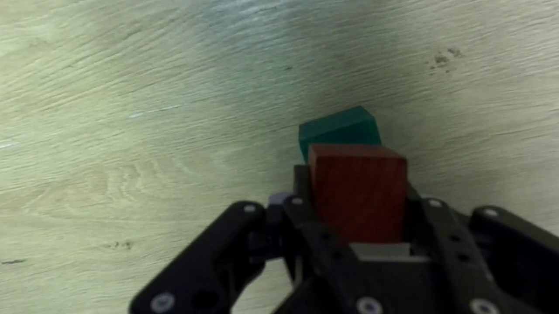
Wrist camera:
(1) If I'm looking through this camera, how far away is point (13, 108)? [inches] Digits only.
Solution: 10
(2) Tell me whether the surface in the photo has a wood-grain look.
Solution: Yes, the surface has a pale wood-grain look.
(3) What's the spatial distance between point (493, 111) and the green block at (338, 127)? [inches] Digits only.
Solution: 5
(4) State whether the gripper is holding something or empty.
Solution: Holding something
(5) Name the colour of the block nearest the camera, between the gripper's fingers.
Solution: The block is reddish-brown.
